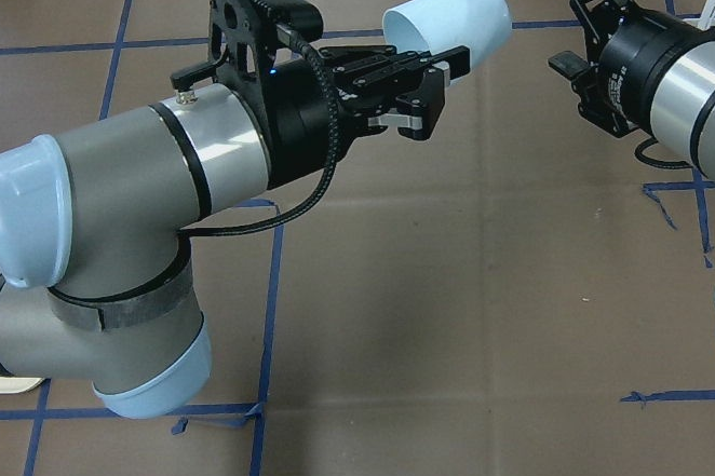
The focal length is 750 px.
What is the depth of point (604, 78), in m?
0.51
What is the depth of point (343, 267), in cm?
86.0
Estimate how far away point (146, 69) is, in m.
0.98
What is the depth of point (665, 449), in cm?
75.9
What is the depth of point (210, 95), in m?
0.45
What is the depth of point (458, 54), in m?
0.57
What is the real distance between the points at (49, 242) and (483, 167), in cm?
56.4
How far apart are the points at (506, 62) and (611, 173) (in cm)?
20.1
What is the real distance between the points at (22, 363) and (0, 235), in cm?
12.4
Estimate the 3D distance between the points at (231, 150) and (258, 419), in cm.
44.3
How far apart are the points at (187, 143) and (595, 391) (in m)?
0.52
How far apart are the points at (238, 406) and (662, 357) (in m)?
0.45
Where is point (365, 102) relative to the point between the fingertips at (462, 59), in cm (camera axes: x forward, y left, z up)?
-8.1, 6.4, -4.4
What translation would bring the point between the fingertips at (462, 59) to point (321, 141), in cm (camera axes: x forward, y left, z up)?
-10.4, 8.9, -7.2
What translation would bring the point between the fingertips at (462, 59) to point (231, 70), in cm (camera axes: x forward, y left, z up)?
-12.4, 13.9, -3.0
